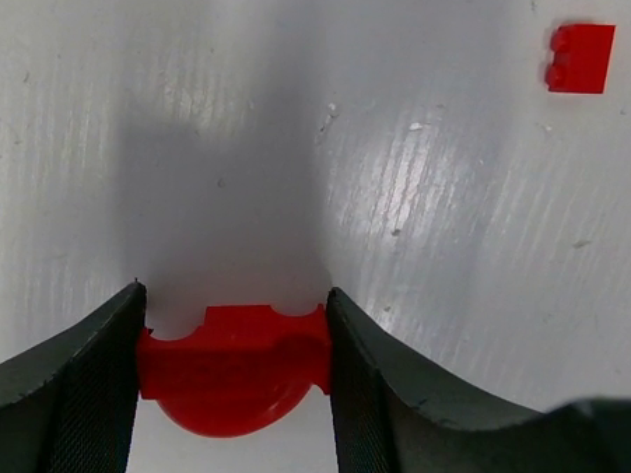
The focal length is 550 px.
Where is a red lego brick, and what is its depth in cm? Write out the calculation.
Pixel: (582, 45)
Opposite edges: (574, 92), (584, 24)
Apparent size = sqrt((584 - 574)^2 + (92 - 24)^2) = 69 px
Real size ≈ 1.6 cm
Depth = focal length * real size / apparent size = 550 * 1.6 / 69 = 12.8 cm
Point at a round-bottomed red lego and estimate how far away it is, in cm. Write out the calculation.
Pixel: (224, 381)
Opposite edges: (139, 374), (329, 367)
Apparent size = sqrt((329 - 139)^2 + (374 - 367)^2) = 190 px
Real size ≈ 4.4 cm
Depth = focal length * real size / apparent size = 550 * 4.4 / 190 = 12.7 cm
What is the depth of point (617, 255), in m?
0.148
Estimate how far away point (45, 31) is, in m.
0.133
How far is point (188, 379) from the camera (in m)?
0.124
